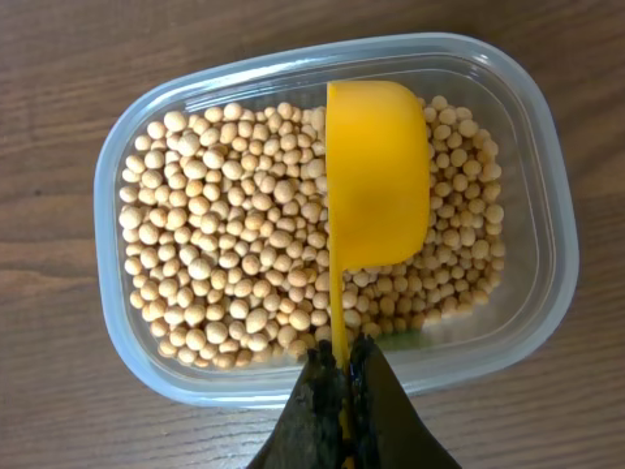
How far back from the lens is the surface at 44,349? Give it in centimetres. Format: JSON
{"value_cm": 22.9}

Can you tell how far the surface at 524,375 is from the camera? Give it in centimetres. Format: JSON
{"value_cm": 19.8}

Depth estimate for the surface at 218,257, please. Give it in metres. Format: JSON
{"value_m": 0.157}

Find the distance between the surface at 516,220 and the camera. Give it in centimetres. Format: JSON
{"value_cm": 15.3}

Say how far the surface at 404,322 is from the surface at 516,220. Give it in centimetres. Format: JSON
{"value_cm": 5.7}

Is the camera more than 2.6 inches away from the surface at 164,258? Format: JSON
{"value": true}

